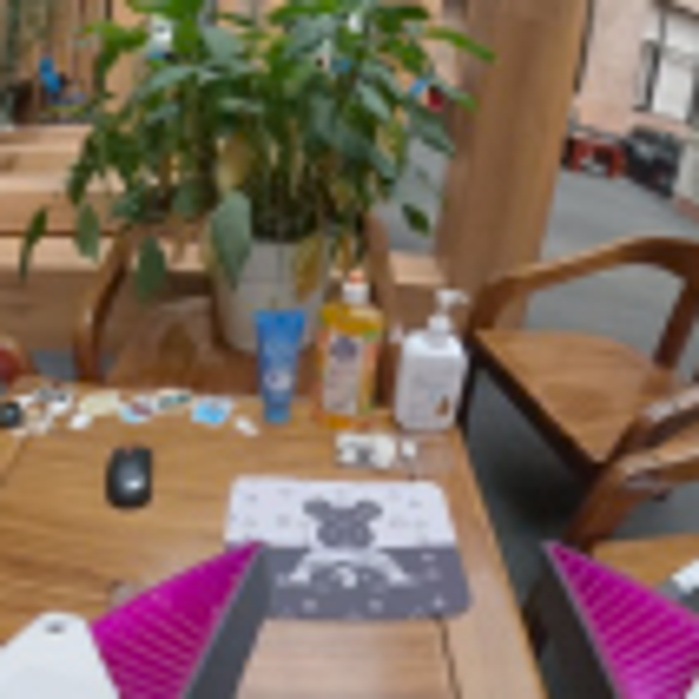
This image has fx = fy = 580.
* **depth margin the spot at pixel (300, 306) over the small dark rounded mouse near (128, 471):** 0.57 m
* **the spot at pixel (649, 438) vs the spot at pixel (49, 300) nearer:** The spot at pixel (649, 438)
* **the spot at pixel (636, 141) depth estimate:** 6.49 m
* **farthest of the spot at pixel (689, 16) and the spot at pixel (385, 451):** The spot at pixel (689, 16)
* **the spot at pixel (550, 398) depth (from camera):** 1.22 m
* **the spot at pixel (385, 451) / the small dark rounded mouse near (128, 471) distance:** 0.33 m
